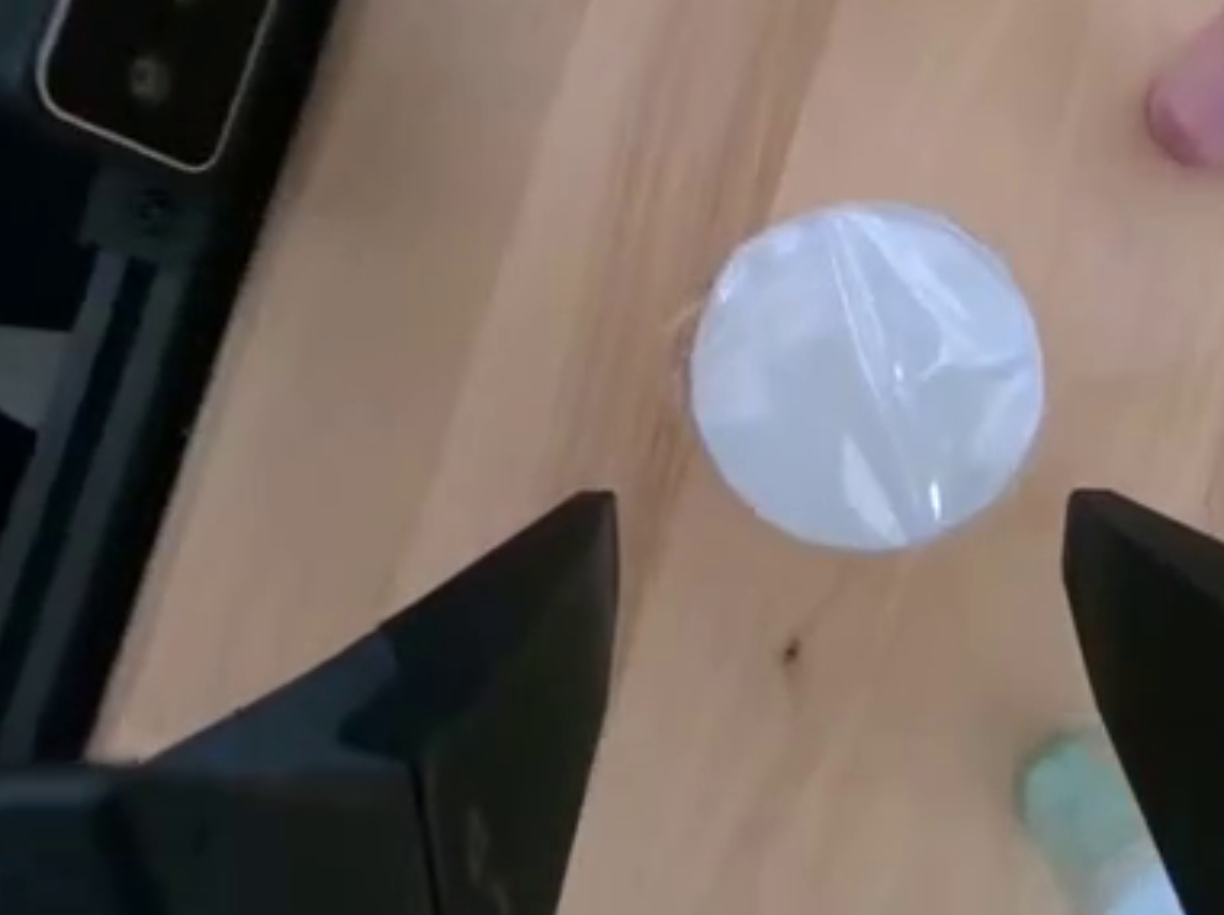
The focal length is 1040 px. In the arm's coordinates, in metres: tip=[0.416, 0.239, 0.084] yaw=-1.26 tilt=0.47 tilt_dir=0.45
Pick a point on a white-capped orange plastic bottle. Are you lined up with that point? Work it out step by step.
White-capped orange plastic bottle: pixel (872, 380)
Where the gripper would land: (847, 537)
Error right in the picture ≈ 0.003 m
Error up in the picture ≈ 0.020 m
Picture right, in the arm's axes = (cos(yaw), sin(yaw)) = (cos(-1.26), sin(-1.26)) = (0.306, -0.952)
Picture up, in the arm's axes = (-sin(yaw), cos(yaw)) = (0.952, 0.306)
Move = error right × picture right + error up × picture up = 0.003 × (0.306, -0.952) + 0.020 × (0.952, 0.306) = (0.020, 0.003) m
Goal = tip + move = (0.416, 0.239) + (0.020, 0.003) = (0.436, 0.242) m
Length of the move = √(0.020² + 0.003²) = 0.02022 m
Lined up (within 0.02 m)? 0.02022 ≥ 0.02, so no
